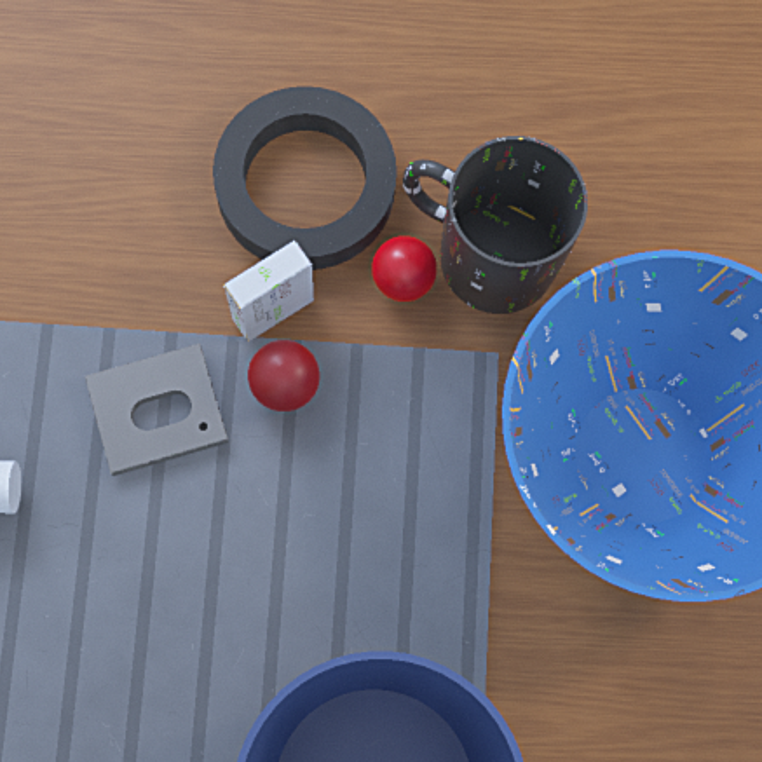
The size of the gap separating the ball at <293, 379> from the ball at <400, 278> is 0.06 m.
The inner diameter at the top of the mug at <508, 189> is 0.07 m.
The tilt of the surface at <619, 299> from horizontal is 64 degrees.
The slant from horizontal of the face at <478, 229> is 0 degrees.
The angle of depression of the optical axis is 75 degrees.
